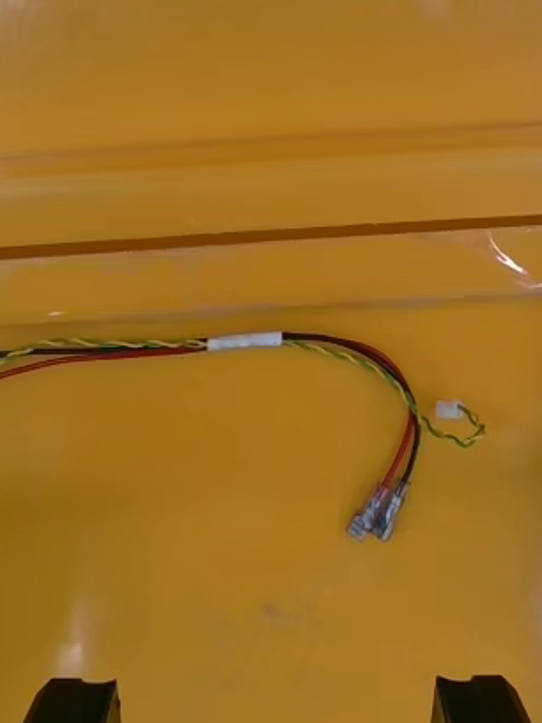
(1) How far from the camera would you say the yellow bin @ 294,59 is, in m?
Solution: Around 0.204 meters.
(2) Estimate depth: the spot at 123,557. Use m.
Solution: I'd estimate 0.252 meters.
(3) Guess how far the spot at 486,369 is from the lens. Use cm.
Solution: Estimated at 23.1 centimeters.
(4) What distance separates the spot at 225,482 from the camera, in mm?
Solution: Around 244 millimeters.
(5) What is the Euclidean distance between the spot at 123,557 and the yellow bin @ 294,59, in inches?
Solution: Just about 7.0 inches.
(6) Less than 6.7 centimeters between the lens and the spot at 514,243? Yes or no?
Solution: No.
